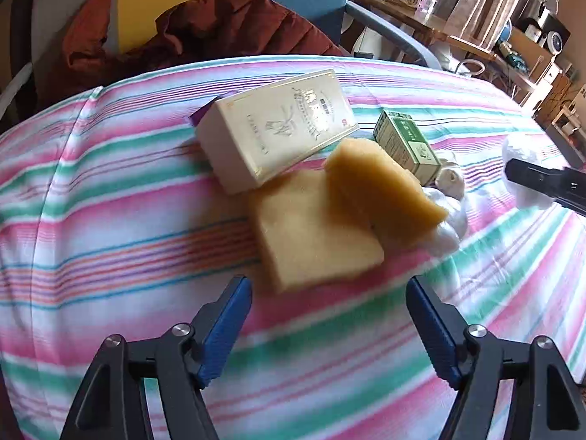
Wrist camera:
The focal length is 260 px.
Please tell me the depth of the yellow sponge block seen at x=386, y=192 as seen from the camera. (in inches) Roughly 5.1 in.
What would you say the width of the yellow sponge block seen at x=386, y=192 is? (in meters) 0.032 m
